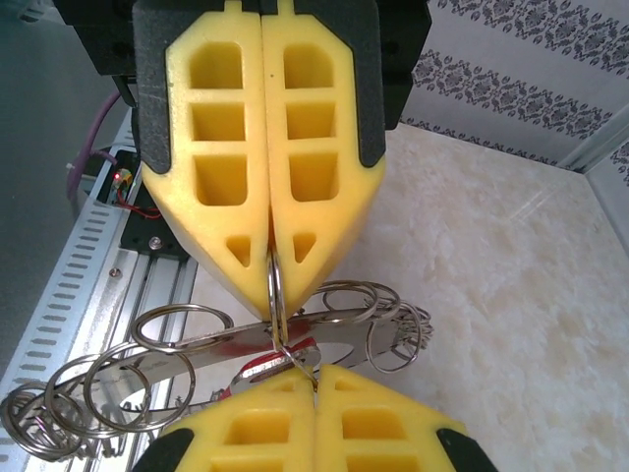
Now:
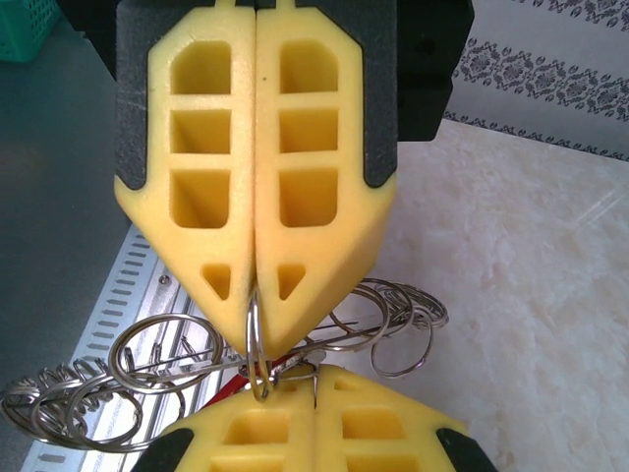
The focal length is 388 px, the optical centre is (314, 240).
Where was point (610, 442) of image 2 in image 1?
[532, 413]
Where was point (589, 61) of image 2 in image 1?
[519, 73]
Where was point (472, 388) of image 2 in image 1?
[415, 371]
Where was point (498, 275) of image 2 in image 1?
[439, 267]
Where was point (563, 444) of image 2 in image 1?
[493, 417]
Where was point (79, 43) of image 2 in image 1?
[14, 24]
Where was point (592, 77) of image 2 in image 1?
[521, 87]
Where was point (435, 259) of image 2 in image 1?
[383, 252]
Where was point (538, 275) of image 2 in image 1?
[474, 267]
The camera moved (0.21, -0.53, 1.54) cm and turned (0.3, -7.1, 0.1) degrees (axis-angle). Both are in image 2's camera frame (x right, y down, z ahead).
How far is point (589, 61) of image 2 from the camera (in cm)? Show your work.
Same point in image 1: (519, 73)
Lens distortion: small
Without the rotation = (519, 73) rotated by (-0.3, 7.1, -0.1) degrees = (584, 62)
Parallax in x = 584 - 589 = -5 px, too small to triangulate
Estimated depth ≈ 60.9 cm
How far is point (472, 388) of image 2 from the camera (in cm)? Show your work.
Same point in image 1: (415, 371)
Lens distortion: small
Without the rotation = (415, 371) rotated by (-0.3, 7.1, -0.1) degrees = (469, 379)
Parallax in y = 379 - 388 = -9 px, too small to triangulate
Estimated depth ≈ 39.1 cm
